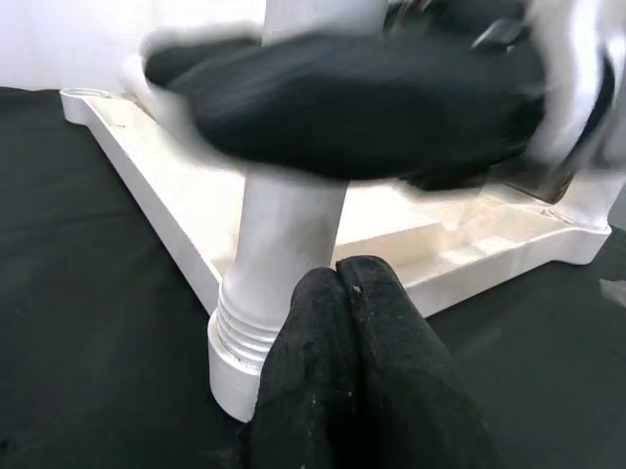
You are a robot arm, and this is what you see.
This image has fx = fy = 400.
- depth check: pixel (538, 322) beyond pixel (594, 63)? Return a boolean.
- True
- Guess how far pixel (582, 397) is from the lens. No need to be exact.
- 0.22 m
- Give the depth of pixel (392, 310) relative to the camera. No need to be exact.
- 0.07 m
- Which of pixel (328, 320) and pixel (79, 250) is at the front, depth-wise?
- Pixel (328, 320)
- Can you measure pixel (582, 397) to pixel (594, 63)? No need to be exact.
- 0.19 m
